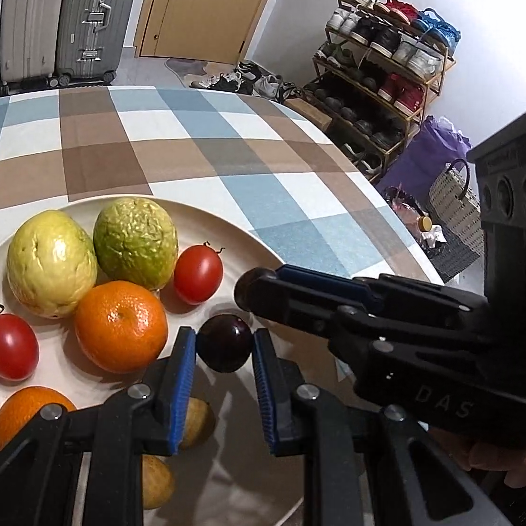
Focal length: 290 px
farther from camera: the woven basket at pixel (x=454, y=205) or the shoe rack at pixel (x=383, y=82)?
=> the shoe rack
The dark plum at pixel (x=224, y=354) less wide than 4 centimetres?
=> yes
